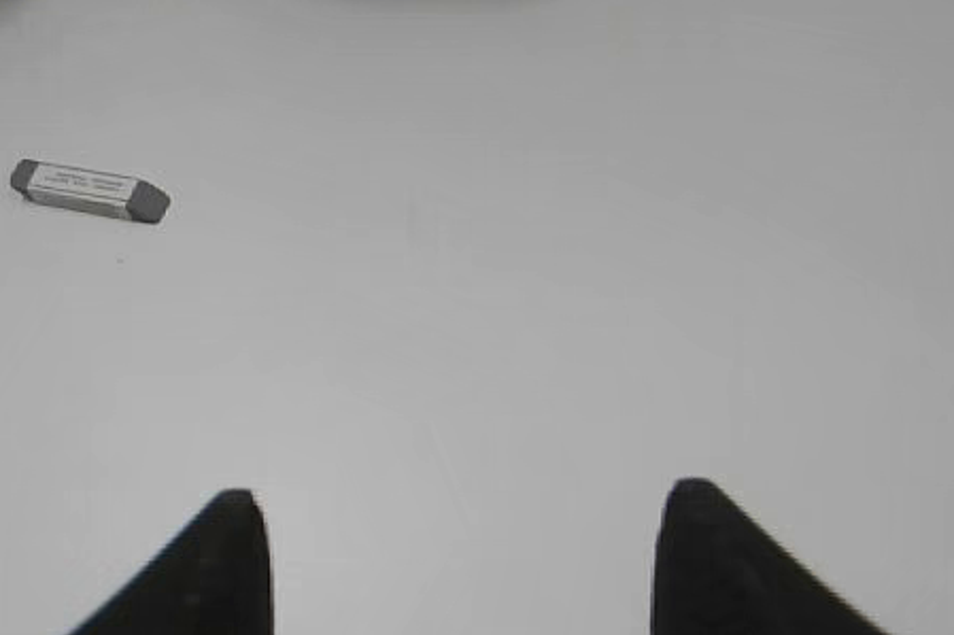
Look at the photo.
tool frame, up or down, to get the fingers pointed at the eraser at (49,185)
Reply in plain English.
You'd move down.
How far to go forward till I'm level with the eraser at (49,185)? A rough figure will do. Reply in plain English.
Looks like 336 millimetres.
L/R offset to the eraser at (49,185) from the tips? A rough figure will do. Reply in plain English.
169 millimetres left or so.
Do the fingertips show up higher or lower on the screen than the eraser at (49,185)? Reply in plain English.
In the picture, the fingertips appear lower than the eraser at (49,185).
